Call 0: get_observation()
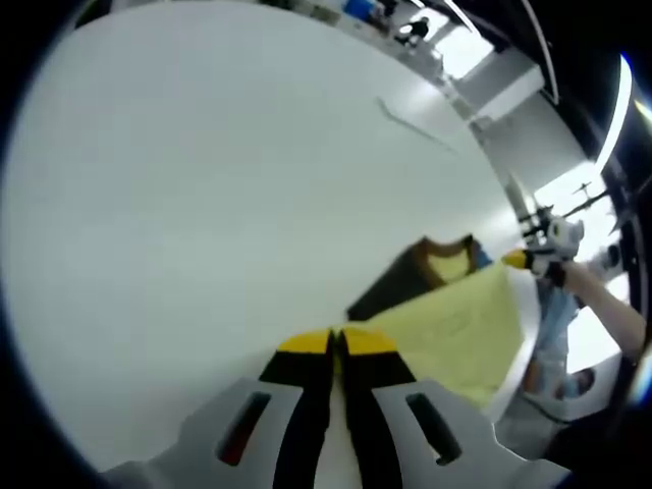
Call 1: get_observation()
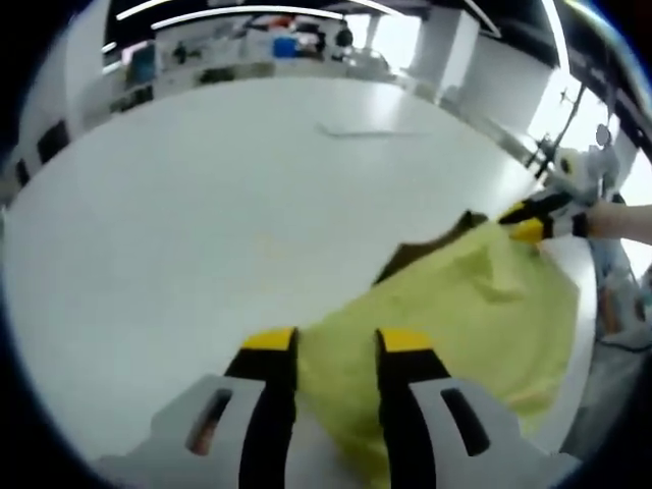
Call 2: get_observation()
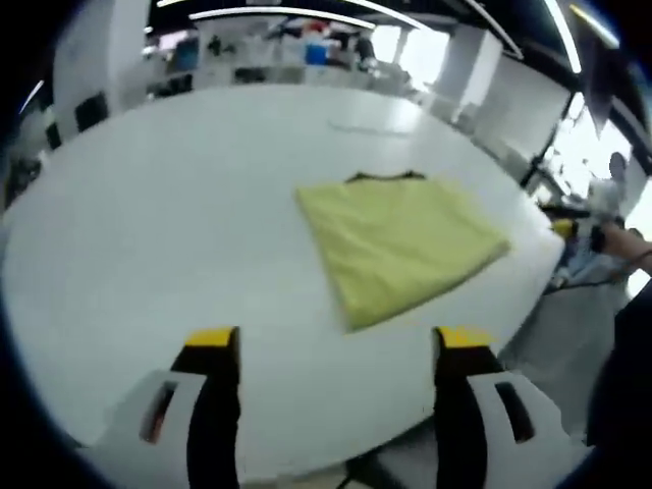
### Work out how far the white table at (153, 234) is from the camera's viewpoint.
About 20.9 centimetres.

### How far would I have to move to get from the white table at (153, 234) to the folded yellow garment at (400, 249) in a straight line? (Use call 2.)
About 32.2 centimetres.

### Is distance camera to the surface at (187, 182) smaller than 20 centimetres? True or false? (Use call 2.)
False.

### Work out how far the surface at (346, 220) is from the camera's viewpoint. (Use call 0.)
About 16.7 centimetres.

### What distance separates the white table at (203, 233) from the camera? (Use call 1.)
About 15.5 centimetres.

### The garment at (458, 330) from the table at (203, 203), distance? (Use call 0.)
About 24.3 centimetres.

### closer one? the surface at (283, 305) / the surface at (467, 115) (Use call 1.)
The surface at (283, 305).

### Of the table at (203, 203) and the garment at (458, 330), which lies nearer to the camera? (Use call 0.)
The table.

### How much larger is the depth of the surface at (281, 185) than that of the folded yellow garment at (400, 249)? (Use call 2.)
About 4.9 centimetres.

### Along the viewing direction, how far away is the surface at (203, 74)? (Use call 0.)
About 14.6 centimetres.

